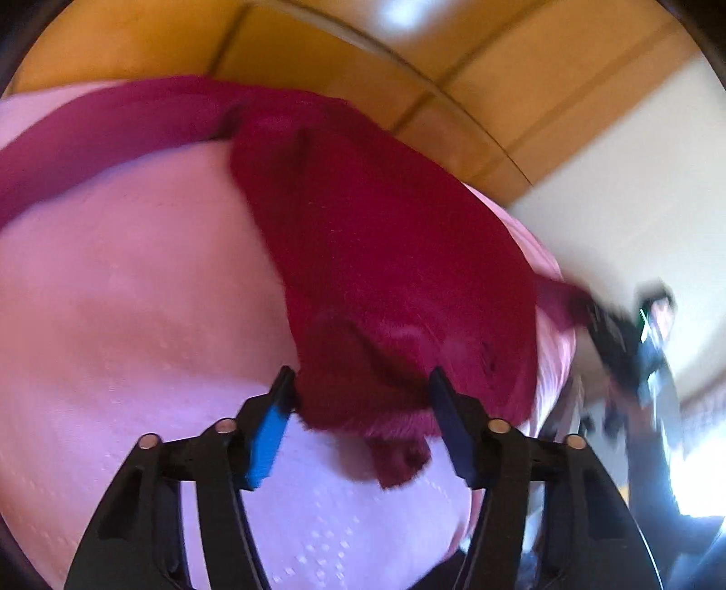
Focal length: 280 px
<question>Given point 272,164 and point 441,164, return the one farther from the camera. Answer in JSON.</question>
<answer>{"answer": "point 441,164"}</answer>
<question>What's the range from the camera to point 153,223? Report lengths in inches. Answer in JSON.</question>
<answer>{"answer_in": 5.4}</answer>
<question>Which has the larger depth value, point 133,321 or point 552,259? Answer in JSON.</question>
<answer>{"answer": "point 552,259"}</answer>
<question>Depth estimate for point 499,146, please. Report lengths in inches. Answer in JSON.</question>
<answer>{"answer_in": 26.2}</answer>
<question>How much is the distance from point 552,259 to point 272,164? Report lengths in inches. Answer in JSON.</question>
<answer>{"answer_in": 37.2}</answer>
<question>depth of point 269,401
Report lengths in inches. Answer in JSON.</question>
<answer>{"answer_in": 3.3}</answer>
